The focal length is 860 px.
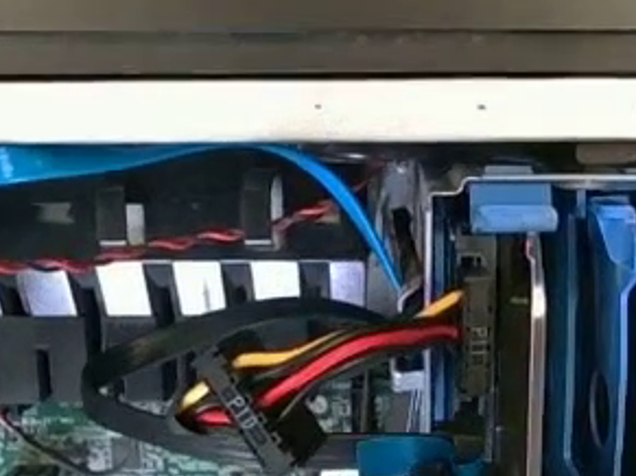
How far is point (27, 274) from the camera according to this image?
236 mm

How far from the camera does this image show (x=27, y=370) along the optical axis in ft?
0.808

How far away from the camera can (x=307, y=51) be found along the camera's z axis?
15.0 centimetres

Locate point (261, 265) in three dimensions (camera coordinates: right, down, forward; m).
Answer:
(-0.014, 0.007, 0.228)

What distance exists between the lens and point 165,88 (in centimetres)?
15.3

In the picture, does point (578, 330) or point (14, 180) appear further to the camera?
point (578, 330)

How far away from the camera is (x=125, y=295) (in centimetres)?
23.8

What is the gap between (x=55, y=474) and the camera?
330mm

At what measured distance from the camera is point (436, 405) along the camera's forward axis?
21.3cm

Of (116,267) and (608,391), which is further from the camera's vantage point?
(116,267)

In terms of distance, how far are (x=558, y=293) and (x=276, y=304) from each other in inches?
2.74

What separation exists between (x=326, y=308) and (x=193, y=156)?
5.2 centimetres

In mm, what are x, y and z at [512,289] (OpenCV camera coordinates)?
(40, 10, 173)

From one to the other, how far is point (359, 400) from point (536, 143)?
0.128 meters

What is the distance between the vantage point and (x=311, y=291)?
0.756 ft

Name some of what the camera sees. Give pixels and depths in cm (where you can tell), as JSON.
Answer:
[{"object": "nearby power cables", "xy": [328, 359]}, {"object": "disk", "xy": [516, 374], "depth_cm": 17.5}]

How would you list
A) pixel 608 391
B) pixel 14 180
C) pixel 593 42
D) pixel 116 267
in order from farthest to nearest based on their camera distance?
pixel 116 267
pixel 608 391
pixel 14 180
pixel 593 42
